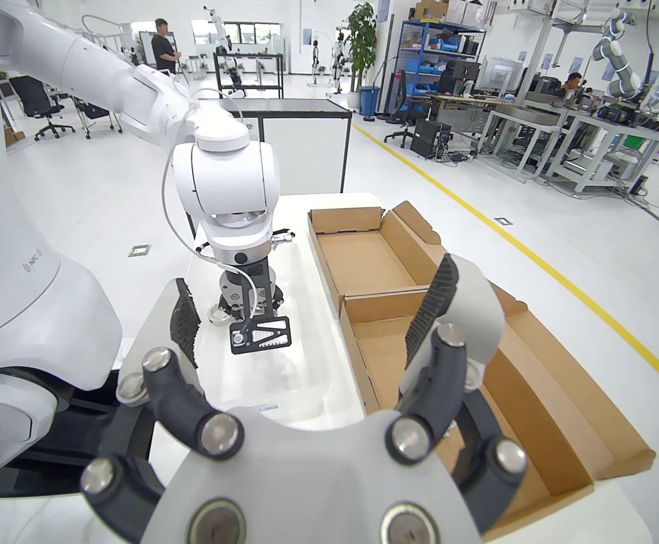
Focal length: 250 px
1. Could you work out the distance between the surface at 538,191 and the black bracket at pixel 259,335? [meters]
approx 3.80 metres
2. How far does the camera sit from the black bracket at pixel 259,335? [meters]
About 0.28 metres from the camera.
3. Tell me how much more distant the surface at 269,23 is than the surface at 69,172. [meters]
2.04 metres more distance.
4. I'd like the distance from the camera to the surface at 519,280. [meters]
It's about 1.72 metres away.
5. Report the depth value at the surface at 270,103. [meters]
The surface at 270,103 sits about 1.09 metres away.
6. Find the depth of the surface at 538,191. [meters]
Close to 2.92 metres.
